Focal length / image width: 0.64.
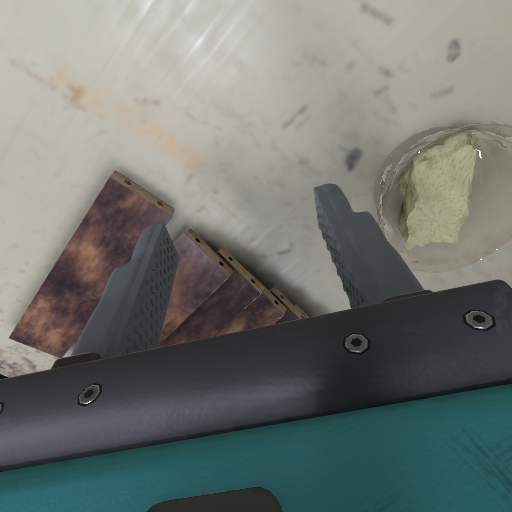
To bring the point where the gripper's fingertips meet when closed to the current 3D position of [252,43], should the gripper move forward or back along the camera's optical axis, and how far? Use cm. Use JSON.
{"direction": "forward", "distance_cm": 9.3}

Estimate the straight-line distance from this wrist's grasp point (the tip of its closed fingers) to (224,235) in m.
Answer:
0.185

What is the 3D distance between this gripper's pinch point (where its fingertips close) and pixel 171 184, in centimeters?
17.3

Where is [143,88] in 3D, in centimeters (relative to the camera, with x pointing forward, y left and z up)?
(25.7, 8.6, 12.8)

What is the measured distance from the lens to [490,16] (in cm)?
24.3

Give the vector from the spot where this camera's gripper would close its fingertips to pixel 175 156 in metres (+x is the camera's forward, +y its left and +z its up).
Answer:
(0.136, 0.063, 0.071)

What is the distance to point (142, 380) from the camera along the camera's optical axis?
0.208 ft

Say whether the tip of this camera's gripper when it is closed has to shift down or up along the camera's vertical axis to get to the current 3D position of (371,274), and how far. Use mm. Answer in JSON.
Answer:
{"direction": "down", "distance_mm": 19}

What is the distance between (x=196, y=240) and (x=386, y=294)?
0.260 meters

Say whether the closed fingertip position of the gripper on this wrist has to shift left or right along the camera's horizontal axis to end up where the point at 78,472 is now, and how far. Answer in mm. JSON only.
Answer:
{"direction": "left", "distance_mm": 21}

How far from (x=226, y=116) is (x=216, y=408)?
0.258 metres

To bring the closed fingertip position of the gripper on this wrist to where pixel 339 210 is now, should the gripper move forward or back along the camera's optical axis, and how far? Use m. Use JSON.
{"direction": "back", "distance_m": 0.030}

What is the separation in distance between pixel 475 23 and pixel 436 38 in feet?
0.091

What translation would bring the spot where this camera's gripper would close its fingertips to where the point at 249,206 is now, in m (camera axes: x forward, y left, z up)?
(0.167, 0.000, 0.033)

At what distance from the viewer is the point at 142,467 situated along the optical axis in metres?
0.049

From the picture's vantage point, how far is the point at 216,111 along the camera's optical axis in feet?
0.884

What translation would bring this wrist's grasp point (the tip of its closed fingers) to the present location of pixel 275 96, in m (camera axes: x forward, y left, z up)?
(0.114, -0.021, 0.112)

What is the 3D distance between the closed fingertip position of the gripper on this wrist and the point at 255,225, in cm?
18.0

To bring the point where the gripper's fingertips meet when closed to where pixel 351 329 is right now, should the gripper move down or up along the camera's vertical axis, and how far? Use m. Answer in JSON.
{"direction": "down", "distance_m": 0.028}

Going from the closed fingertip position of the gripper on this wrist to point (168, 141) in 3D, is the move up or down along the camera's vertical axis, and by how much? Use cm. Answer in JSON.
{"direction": "up", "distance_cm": 8.1}
